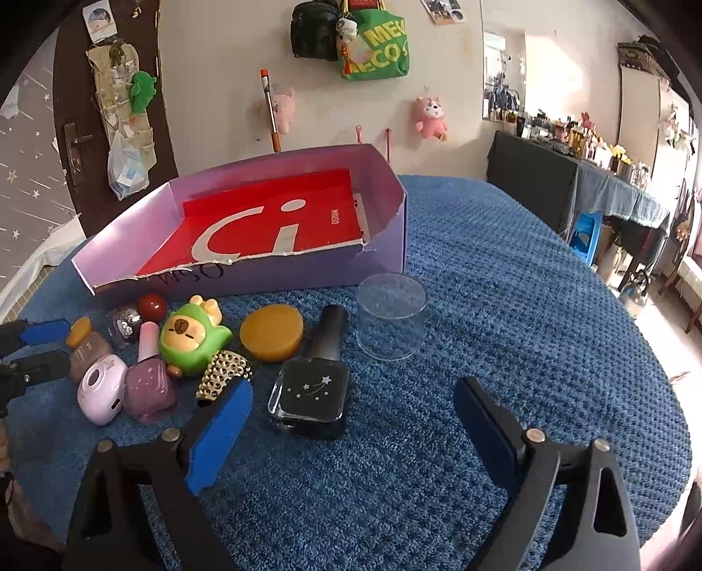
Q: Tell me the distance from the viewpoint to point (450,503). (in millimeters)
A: roughly 87 mm
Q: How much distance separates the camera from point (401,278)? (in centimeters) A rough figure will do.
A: roughly 15 cm
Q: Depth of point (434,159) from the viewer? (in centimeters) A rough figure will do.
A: roughly 127 cm
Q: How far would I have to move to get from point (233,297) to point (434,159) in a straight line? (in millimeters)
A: roughly 1444 mm
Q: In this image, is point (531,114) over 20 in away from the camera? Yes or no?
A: yes
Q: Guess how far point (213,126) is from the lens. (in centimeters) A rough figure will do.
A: roughly 106 cm
